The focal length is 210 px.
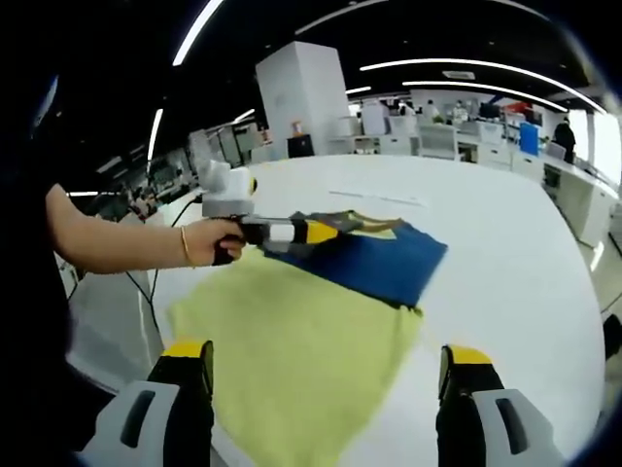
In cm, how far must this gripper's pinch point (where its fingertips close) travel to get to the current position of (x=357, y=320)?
11.2

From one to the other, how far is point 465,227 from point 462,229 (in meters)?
0.012

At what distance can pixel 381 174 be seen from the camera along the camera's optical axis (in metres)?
0.695

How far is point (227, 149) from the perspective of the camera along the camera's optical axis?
4.850 m

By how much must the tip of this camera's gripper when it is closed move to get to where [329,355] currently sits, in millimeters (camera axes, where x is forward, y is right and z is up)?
(73, -3, -57)

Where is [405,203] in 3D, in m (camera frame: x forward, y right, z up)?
(0.464, 0.202, 0.112)

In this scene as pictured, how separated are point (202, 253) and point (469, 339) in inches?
13.09

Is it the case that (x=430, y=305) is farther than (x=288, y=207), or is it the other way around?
(x=288, y=207)

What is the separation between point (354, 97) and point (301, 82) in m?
3.579

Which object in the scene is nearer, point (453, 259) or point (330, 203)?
point (453, 259)

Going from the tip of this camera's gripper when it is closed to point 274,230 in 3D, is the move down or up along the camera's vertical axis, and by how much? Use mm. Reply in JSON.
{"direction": "up", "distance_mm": 79}

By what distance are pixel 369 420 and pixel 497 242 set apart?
354 mm

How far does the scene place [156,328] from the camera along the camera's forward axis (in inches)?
10.57

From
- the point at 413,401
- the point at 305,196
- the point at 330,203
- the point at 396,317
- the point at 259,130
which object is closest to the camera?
the point at 413,401

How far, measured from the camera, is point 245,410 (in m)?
0.155

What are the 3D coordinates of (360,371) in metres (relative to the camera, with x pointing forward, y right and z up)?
(0.178, 0.037, -0.120)

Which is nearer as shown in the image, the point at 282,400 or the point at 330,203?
the point at 282,400

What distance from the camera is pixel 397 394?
0.487ft

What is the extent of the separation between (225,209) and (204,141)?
591.2cm

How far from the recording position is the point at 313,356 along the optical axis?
203 mm

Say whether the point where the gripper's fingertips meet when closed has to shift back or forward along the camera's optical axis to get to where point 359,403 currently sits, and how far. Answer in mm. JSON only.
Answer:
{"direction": "forward", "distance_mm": 22}

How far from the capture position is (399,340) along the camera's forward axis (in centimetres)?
19.5

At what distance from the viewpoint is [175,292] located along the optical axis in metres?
0.349

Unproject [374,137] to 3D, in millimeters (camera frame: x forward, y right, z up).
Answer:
(2213, 641, 1382)

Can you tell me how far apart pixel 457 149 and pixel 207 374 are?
2.398 metres

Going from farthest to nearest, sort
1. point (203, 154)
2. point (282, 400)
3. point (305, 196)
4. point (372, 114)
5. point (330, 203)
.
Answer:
point (203, 154), point (372, 114), point (305, 196), point (330, 203), point (282, 400)

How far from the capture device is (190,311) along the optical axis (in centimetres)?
29.3
